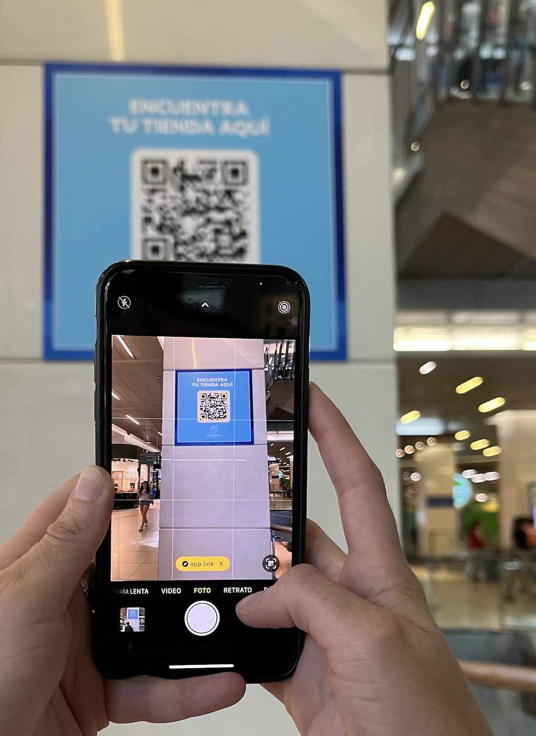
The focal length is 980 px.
The black smartphone located at (x=198, y=463) has a depth from the camera of 0.352 meters.
Ranking pixel (x=237, y=431) and pixel (x=43, y=198) by depth, the farther comes out as pixel (x=43, y=198).
Looking through the camera, pixel (x=137, y=537) is about 0.349 meters away.
The camera sees pixel (x=384, y=236) at a depth of 0.508 meters.
In the real scene, pixel (x=137, y=537) and the black smartphone located at (x=198, y=463) are separated by 0.034 meters, point to point.
The real-world distance between pixel (x=43, y=198) and pixel (x=237, y=431) is approximately 0.202 meters.
